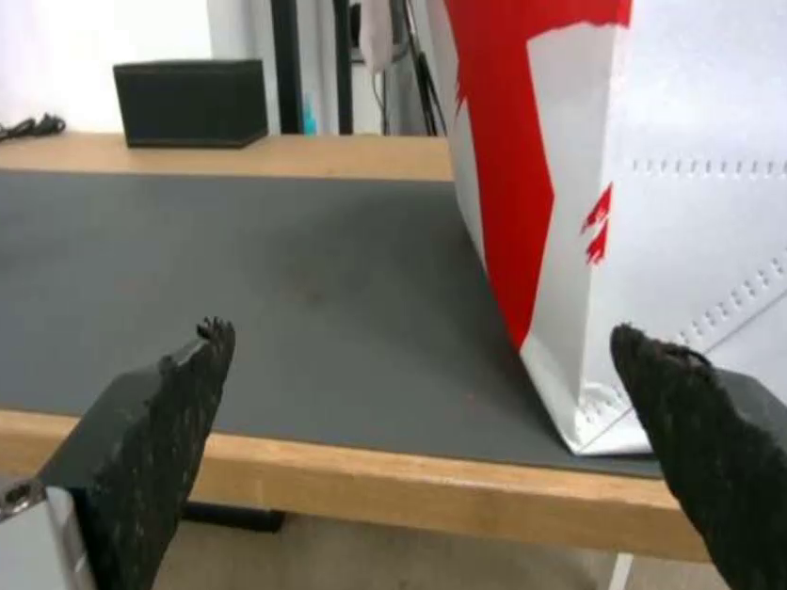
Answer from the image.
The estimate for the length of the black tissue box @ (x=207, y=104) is 9.0 inches.
